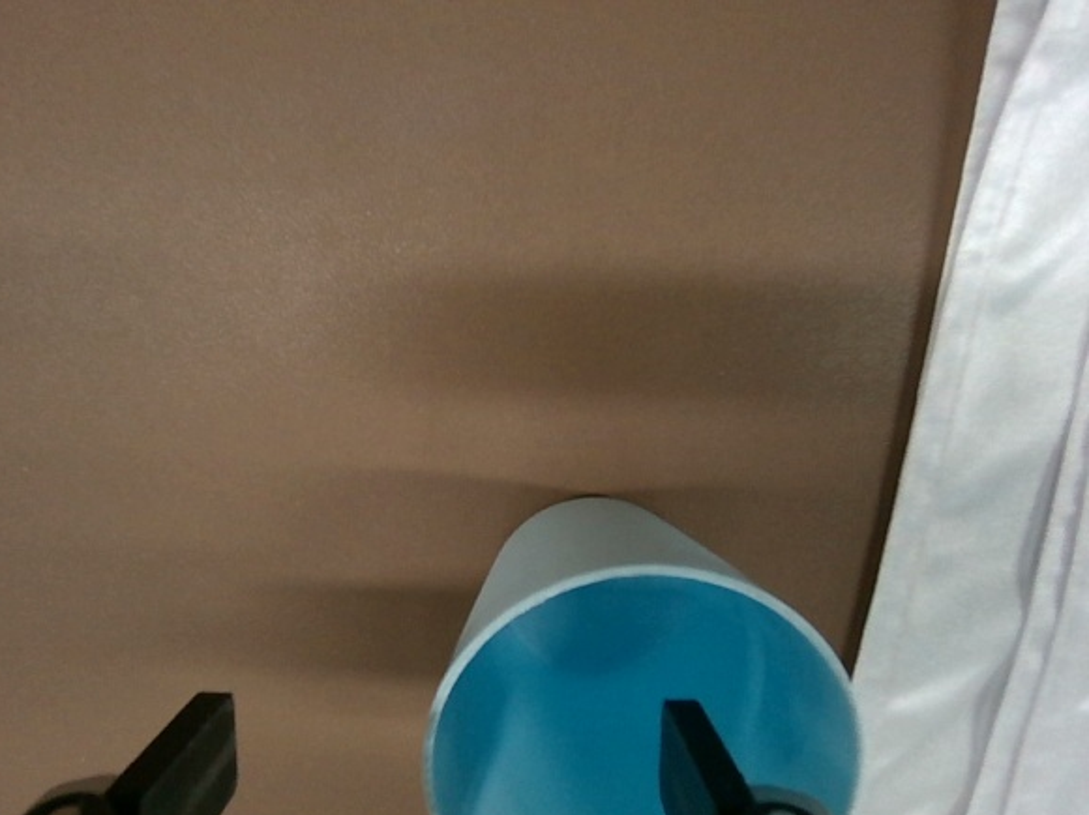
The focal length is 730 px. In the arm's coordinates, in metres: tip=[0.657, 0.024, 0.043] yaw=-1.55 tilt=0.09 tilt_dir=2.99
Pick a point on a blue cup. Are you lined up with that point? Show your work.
Blue cup: pixel (604, 617)
Spot straight below the gripper: (449, 732)
Offset right in the image ≈ 0.040 m
Offset up in the image ≈ 0.009 m
Image right, in the arm's axes = (cos(yaw), sin(yaw)) = (cos(-1.55), sin(-1.55)) = (0.021, -1.000)
Image up, in the arm's axes = (-sin(yaw), cos(yaw)) = (1.000, 0.021)
Move = offset right × image right + offset up × image up = 0.040 × (0.021, -1.000) + 0.009 × (1.000, 0.021) = (0.010, -0.040) m
Goal = tip + move = (0.657, 0.024) + (0.010, -0.040) = (0.667, -0.016) m
Length of the move = √(0.010² + (-0.040)²) = 0.041 m
Lined up (within 0.02 m)? 0.041 ≥ 0.02, so no
